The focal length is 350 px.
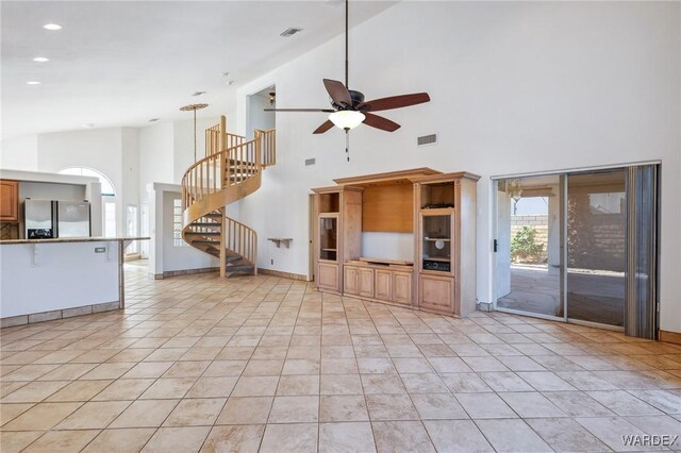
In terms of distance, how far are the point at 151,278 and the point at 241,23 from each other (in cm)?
613

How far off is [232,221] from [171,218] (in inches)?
59.8

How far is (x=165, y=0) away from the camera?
484 centimetres

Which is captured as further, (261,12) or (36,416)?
(261,12)

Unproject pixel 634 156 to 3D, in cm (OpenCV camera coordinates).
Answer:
(347, -82, 411)

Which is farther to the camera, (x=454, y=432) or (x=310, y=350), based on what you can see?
(x=310, y=350)

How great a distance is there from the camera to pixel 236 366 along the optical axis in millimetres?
3285

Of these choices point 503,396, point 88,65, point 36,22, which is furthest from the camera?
point 88,65

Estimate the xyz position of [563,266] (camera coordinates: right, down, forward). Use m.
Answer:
(3.07, 0.55, 4.80)

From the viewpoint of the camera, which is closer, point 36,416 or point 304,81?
point 36,416

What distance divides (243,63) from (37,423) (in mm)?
7462

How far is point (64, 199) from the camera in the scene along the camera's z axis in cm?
866

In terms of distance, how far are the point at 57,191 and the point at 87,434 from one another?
857cm

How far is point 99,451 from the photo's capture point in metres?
2.04

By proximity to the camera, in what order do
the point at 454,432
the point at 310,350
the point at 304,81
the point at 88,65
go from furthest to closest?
the point at 304,81 → the point at 88,65 → the point at 310,350 → the point at 454,432

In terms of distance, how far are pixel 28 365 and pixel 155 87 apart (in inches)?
270

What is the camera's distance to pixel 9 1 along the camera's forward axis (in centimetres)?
439

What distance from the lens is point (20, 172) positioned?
7.82 m

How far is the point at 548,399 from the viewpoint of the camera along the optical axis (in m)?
2.67

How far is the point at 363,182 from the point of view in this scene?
625 centimetres

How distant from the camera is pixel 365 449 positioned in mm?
2076

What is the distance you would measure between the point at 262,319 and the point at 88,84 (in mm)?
6621

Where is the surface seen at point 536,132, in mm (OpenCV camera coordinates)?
(2723, -1306, 4836)
